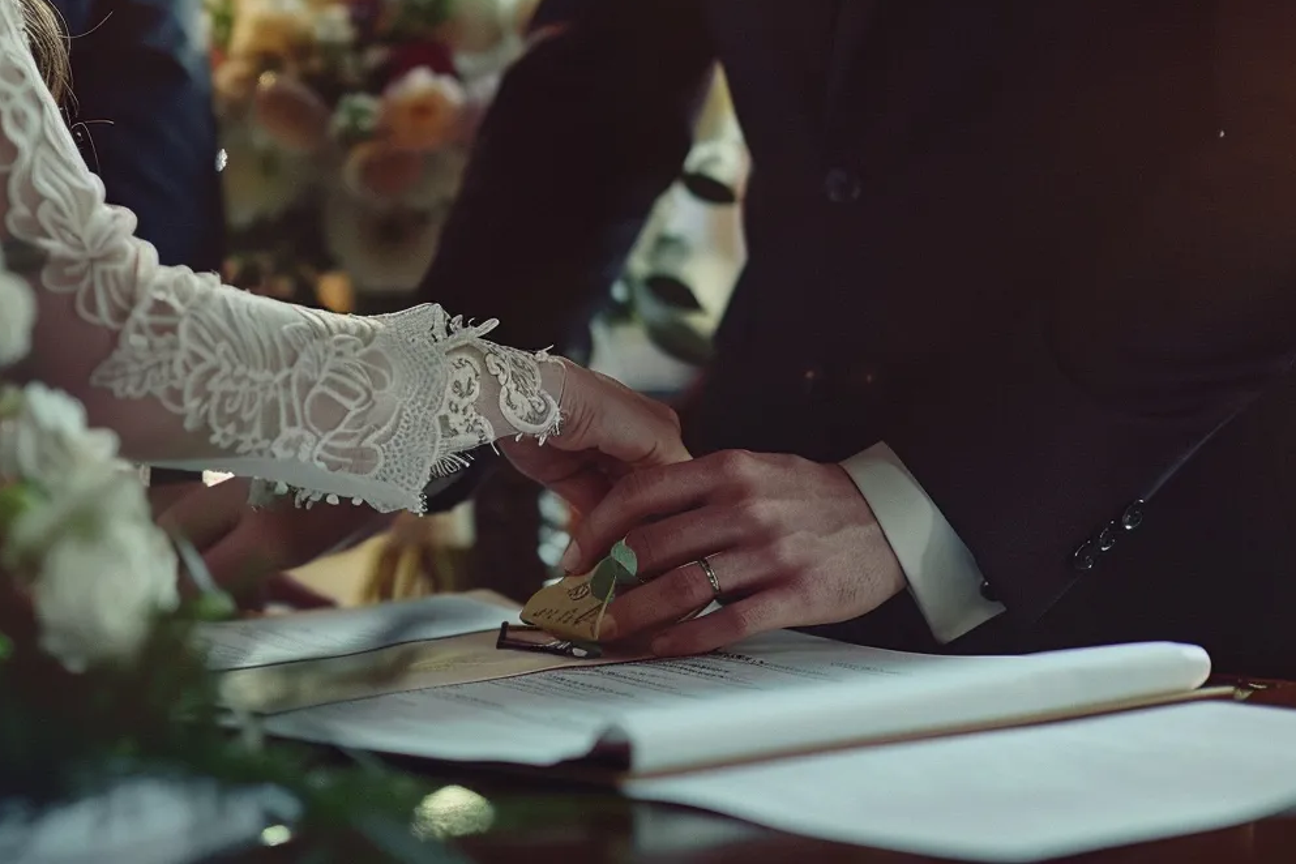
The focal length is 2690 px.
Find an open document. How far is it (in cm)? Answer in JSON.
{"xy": [743, 704], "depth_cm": 91.7}
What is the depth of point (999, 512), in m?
1.236
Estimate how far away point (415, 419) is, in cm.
111.7
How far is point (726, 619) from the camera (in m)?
1.132
